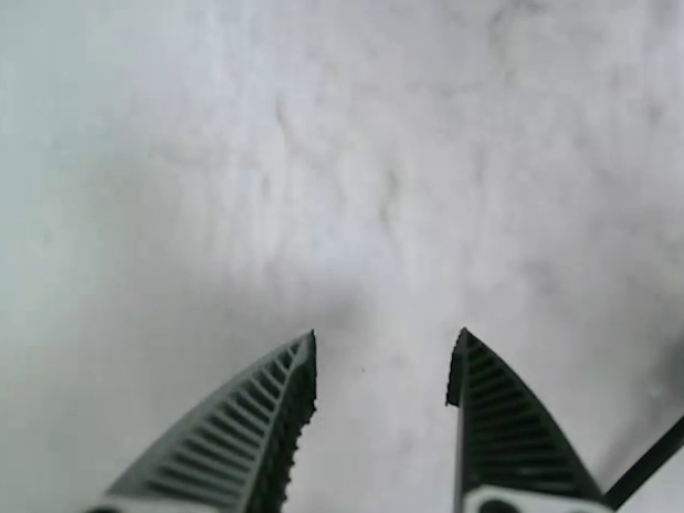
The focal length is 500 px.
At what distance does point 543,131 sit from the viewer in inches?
6.07

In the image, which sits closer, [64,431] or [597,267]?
[597,267]

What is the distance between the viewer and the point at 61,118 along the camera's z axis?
181 mm

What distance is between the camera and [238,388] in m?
0.104

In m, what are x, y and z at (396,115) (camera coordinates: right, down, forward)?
(0.017, -0.045, 0.161)

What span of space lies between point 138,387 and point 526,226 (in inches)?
5.35

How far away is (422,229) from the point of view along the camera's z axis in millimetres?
158

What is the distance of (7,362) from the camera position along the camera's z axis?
17.7 cm

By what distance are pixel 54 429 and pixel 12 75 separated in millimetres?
129

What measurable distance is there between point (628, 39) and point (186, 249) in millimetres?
153

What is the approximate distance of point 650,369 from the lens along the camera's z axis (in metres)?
0.147

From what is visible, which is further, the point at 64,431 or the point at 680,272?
the point at 64,431

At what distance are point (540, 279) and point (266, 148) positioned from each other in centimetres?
9.6

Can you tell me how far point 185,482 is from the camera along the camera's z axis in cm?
8.2

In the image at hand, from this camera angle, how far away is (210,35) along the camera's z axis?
0.173 metres

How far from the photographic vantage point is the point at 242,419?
0.096 m

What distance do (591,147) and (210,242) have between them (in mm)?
123

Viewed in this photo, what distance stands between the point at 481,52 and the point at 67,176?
0.482 ft

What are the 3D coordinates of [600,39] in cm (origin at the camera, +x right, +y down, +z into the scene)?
(7.8, -6.6, 15.3)

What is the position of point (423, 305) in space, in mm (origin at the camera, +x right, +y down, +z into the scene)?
(25, 15, 157)

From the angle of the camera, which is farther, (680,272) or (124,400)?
(124,400)
